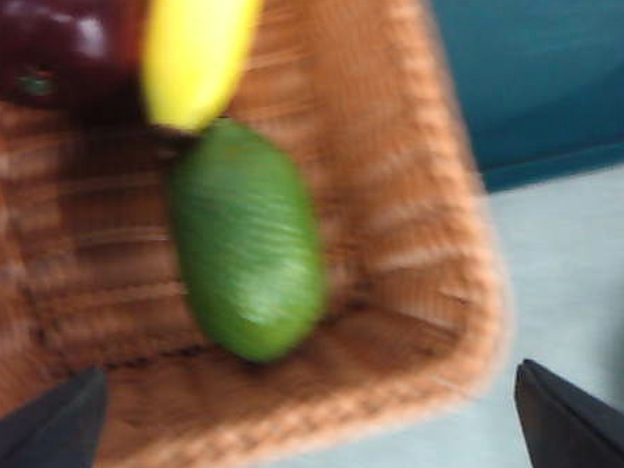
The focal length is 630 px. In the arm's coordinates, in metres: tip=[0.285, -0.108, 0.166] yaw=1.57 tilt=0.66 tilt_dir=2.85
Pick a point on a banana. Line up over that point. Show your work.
Banana: at (204, 0)
Where the gripper would land: (257, 392)
Gap right in the image ≈ -0.023 m
Gap up in the image ≈ 0.141 m
Image right, in the arm's axes = (cos(yaw), sin(yaw)) = (cos(1.57), sin(1.57)) = (0.001, 1.000)
Image up, in the arm's axes = (-sin(yaw), cos(yaw)) = (-1.000, 0.001)
Move = gap right · image right + gap up · image up = -0.023 · (0.001, 1.000) + 0.141 · (-1.000, 0.001) = (-0.141, -0.023) m
Target = tip + move = (0.285, -0.108) + (-0.141, -0.023) = (0.144, -0.131) m
Length of the move = √((-0.141)² + (-0.023)²) = 0.143 m
Lined up already (within 0.02 m)? 0.143 ≥ 0.02, so no
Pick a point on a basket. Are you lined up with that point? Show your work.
Basket: at (441, 242)
Where the gripper would land: (257, 392)
Gap right in the image ≈ 0.067 m
Gap up in the image ≈ 0.053 m
Image right, in the arm's axes = (cos(yaw), sin(yaw)) = (cos(1.57), sin(1.57)) = (0.001, 1.000)
Image up, in the arm's axes = (-sin(yaw), cos(yaw)) = (-1.000, 0.001)
Move = gap right · image right + gap up · image up = 0.067 · (0.001, 1.000) + 0.053 · (-1.000, 0.001) = (-0.053, 0.067) m
Target = tip + move = (0.285, -0.108) + (-0.053, 0.067) = (0.232, -0.041) m
Length of the move = √((-0.053)² + 0.067²) = 0.085 m
Lined up (within 0.02 m)? 0.085 ≥ 0.02, so no
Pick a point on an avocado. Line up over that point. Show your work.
Avocado: at (246, 242)
Where the gripper would land: (257, 392)
Gap right in the image ≈ -0.006 m
Gap up in the image ≈ 0.048 m
Image right, in the arm's axes = (cos(yaw), sin(yaw)) = (cos(1.57), sin(1.57)) = (0.001, 1.000)
Image up, in the arm's axes = (-sin(yaw), cos(yaw)) = (-1.000, 0.001)
Move = gap right · image right + gap up · image up = -0.006 · (0.001, 1.000) + 0.048 · (-1.000, 0.001) = (-0.048, -0.006) m
Target = tip + move = (0.285, -0.108) + (-0.048, -0.006) = (0.237, -0.114) m
Length of the move = √((-0.048)² + (-0.006)²) = 0.048 m
Lined up already (within 0.02 m)? 0.048 ≥ 0.02, so no
